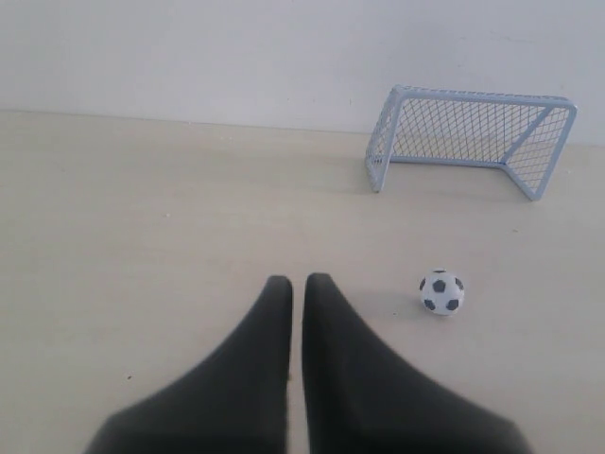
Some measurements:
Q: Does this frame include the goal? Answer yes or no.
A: Yes
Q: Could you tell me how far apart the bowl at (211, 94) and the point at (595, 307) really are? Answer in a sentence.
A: I can't answer that: there isn't a bowl in the photo.
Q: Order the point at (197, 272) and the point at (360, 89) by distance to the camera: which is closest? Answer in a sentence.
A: Between the point at (360, 89) and the point at (197, 272), the nearer to the camera turns out to be the point at (197, 272).
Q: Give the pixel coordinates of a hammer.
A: I don't see a hammer.
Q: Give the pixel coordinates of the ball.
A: (441, 292)
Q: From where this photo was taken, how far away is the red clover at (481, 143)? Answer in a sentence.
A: I don't see any red clover in this image.
